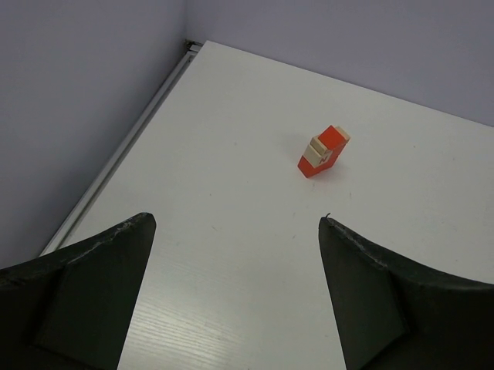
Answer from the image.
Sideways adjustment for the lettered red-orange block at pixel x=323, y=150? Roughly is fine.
right 0.12m
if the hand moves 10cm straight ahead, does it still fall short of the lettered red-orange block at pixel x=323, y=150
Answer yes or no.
yes
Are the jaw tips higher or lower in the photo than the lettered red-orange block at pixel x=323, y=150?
lower
